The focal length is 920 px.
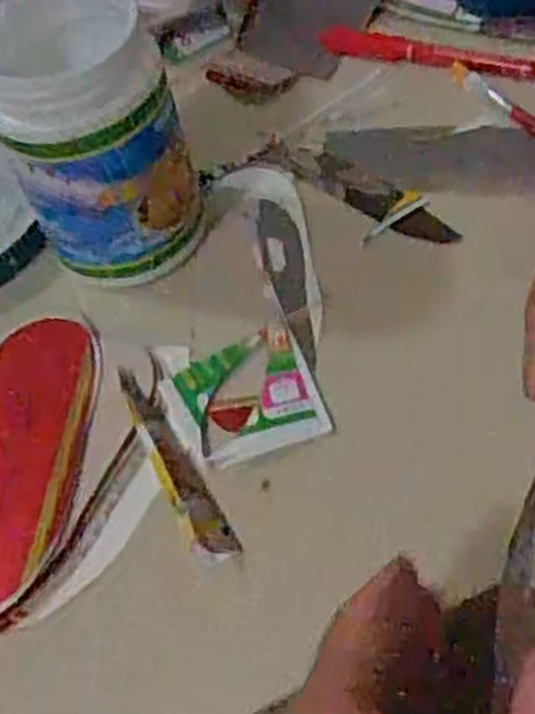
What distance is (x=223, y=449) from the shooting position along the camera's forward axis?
351 mm

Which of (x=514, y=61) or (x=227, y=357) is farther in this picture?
(x=514, y=61)

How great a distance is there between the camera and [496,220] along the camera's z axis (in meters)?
0.40

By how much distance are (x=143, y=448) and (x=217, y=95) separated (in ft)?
0.68

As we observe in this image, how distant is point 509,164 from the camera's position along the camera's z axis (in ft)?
1.36

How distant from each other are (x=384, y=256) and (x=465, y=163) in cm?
6.6

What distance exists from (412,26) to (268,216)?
149mm

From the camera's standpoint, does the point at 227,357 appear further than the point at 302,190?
No

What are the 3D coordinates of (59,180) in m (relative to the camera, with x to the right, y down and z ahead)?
(-0.081, -0.069, 0.353)

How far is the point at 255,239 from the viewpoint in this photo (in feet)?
1.31

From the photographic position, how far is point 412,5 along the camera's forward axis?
486 mm

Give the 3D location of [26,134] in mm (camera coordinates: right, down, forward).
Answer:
(-88, -82, 330)

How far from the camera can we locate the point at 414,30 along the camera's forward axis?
0.47 meters

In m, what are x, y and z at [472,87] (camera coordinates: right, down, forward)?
(0.102, -0.134, 0.440)

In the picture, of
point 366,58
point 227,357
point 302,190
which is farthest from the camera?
point 366,58

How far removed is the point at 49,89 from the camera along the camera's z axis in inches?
12.65

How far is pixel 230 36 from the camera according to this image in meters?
0.48

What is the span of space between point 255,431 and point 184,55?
23.8 cm

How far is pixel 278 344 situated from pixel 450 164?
0.418ft

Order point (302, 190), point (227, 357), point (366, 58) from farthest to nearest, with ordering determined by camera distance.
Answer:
point (366, 58) → point (302, 190) → point (227, 357)

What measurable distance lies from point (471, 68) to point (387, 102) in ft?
0.16

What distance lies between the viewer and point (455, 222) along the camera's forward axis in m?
0.40
